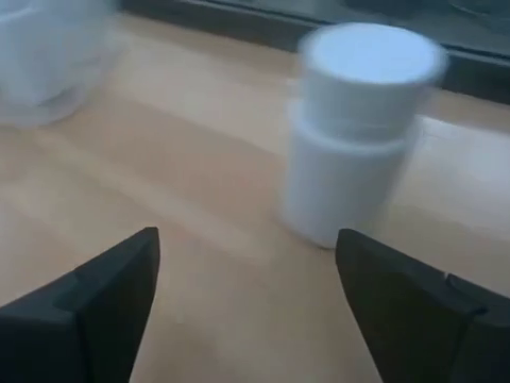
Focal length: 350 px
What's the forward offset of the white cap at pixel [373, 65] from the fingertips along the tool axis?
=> approximately 6 millimeters
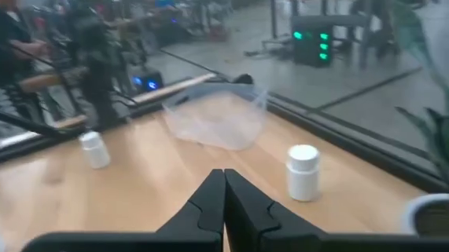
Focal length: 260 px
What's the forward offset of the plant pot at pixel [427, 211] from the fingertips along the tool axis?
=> approximately 88 millimeters
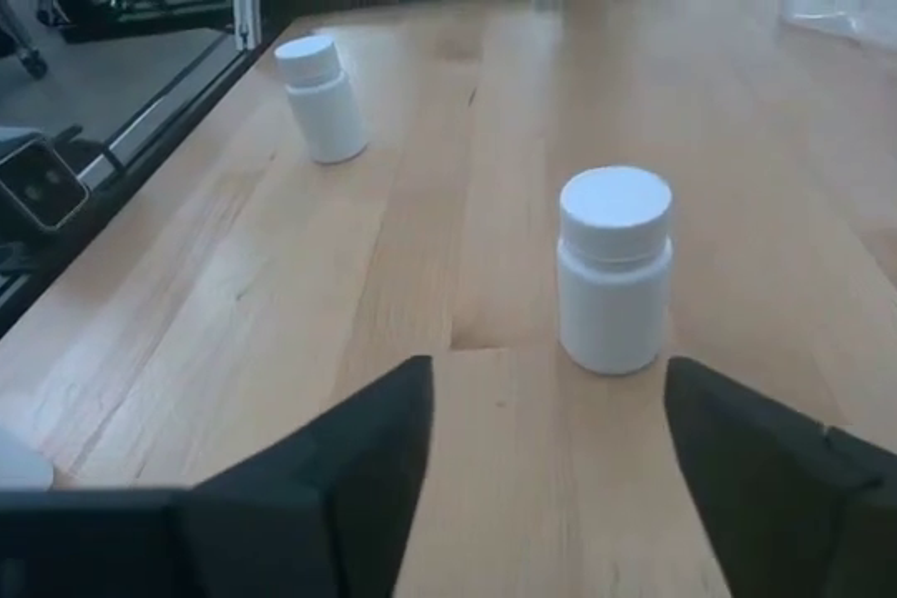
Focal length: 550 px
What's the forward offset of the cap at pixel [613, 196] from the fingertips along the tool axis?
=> approximately 84 millimeters
